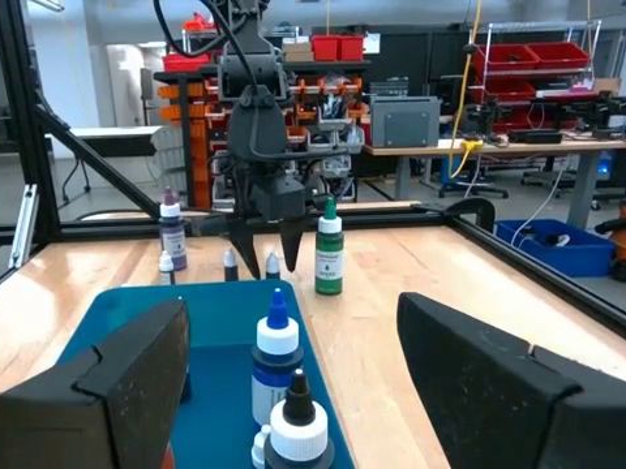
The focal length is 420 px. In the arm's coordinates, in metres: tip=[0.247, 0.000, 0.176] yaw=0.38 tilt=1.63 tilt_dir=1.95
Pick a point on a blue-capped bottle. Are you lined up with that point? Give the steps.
Blue-capped bottle: pixel (277, 351)
Where the gripper would land if it went straight down: below the image
Offset right in the image ≈ -0.002 m
Offset up in the image ≈ 0.136 m
Image right, in the arm's axes = (cos(yaw), sin(yaw)) = (cos(0.38), sin(0.38)) = (0.929, 0.371)
Image up, in the arm's axes = (-sin(yaw), cos(yaw)) = (-0.371, 0.929)
Move = offset right × image right + offset up × image up = -0.002 × (0.929, 0.371) + 0.136 × (-0.371, 0.929) = (-0.052, 0.126) m
Goal = tip + move = (0.247, 0.000) + (-0.052, 0.126) = (0.195, 0.126) m
Length of the move = √((-0.052)² + 0.126²) = 0.136 m
Lined up (within 0.02 m)? 0.136 ≥ 0.02, so no
